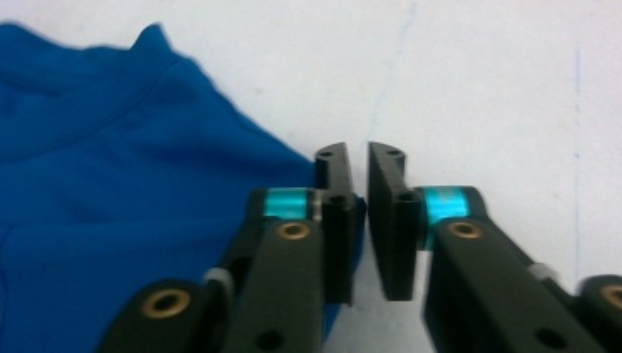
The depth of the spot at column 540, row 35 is 15.0 centimeters.
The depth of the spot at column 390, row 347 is 9.4 centimeters.
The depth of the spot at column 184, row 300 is 5.9 centimeters.
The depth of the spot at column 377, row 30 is 14.9 centimeters.
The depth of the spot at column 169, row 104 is 11.7 centimeters.
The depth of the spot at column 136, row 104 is 11.9 centimeters.
